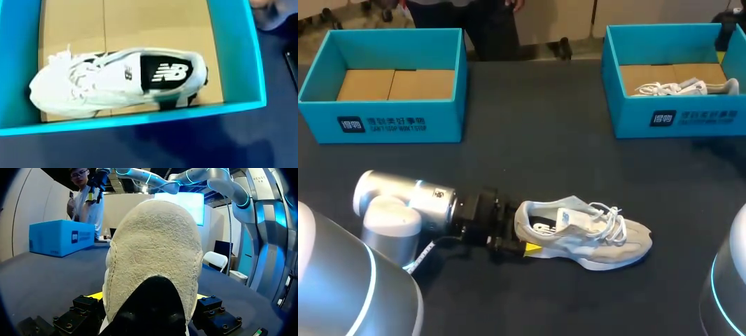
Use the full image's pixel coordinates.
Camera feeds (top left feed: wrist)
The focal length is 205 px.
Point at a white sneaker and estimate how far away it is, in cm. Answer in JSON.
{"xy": [121, 80], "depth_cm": 25.8}
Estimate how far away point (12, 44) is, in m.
0.264
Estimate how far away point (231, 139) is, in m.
0.376
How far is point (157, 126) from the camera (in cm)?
37.0
